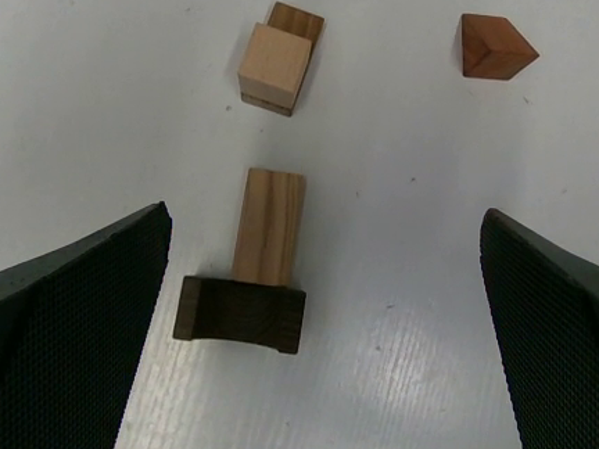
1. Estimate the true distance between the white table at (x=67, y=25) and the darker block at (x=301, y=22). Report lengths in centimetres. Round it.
I get 13 centimetres.
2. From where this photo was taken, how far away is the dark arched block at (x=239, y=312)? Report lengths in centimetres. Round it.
The depth is 27 centimetres.
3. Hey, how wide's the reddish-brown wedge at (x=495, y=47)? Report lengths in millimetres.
Somewhere near 41 millimetres.
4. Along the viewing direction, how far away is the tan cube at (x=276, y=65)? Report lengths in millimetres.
271 millimetres from the camera.
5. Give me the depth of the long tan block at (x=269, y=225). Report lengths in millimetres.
Close to 284 millimetres.
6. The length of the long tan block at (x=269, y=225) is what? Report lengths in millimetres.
I make the long tan block at (x=269, y=225) about 59 millimetres.
